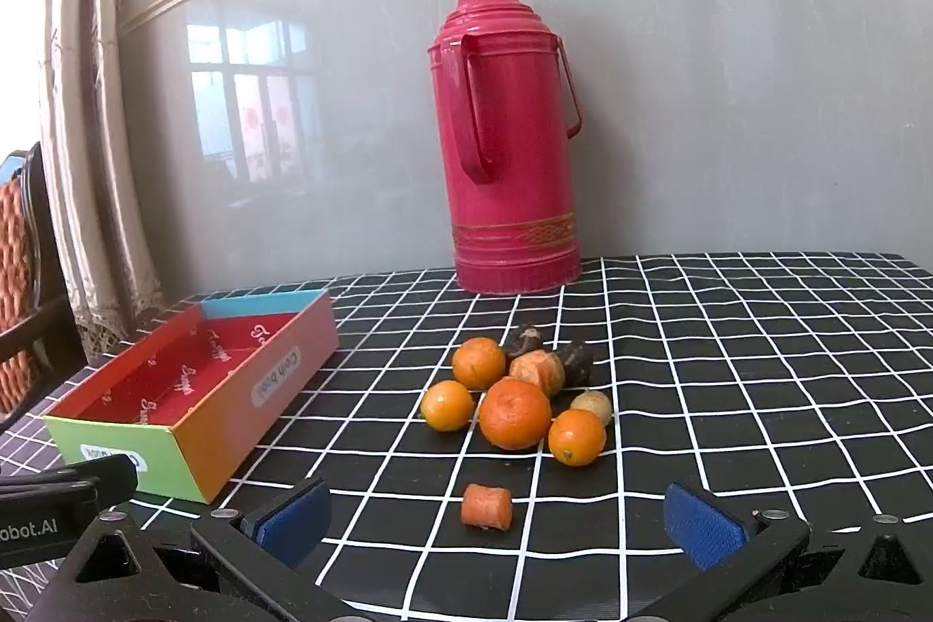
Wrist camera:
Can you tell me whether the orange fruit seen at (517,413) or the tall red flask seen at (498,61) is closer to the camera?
The orange fruit, I think.

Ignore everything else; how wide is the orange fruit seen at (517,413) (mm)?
Just about 40 mm.

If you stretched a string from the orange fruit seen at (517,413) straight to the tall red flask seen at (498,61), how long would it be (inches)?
I'd say 13.9 in.

